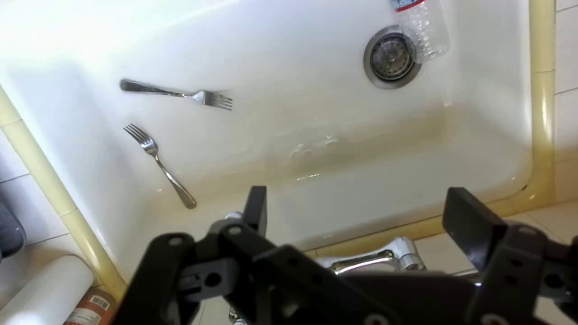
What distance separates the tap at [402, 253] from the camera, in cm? 40.0 cm.
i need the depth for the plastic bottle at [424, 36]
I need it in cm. 57.9 cm.
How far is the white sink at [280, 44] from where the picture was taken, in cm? 59.2 cm.
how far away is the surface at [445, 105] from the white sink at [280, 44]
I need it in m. 0.336 m.
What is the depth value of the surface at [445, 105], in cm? 63.8 cm.
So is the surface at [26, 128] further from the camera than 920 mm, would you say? No.
